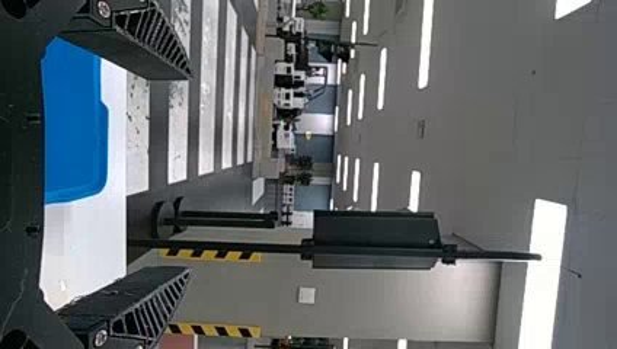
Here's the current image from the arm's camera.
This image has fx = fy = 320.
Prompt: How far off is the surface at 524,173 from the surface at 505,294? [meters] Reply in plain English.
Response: Somewhere around 0.93 m.

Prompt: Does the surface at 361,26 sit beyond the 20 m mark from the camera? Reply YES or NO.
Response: NO.

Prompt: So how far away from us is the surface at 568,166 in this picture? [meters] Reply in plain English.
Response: About 1.85 m.

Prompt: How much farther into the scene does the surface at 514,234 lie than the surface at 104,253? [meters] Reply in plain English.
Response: About 1.77 m further away.

